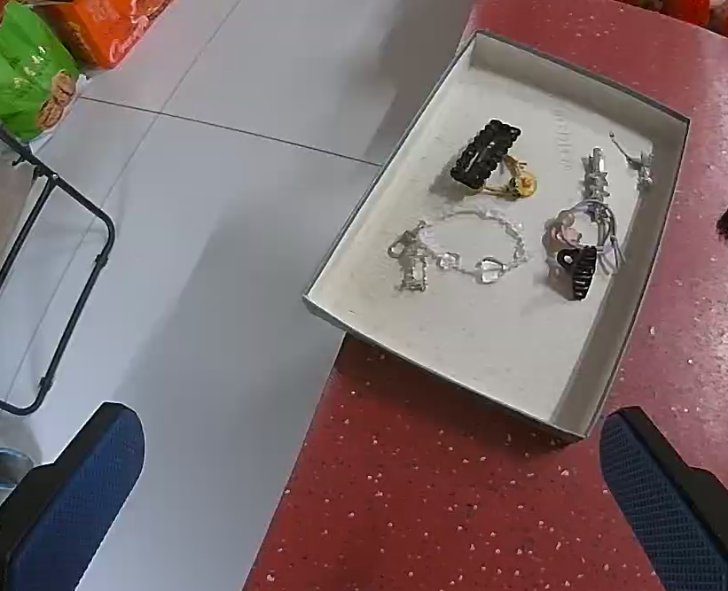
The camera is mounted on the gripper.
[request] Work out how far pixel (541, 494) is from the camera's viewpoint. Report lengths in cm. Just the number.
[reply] 33.5
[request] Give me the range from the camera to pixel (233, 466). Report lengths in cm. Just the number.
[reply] 90.0
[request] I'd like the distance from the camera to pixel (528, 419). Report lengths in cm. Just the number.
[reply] 33.1
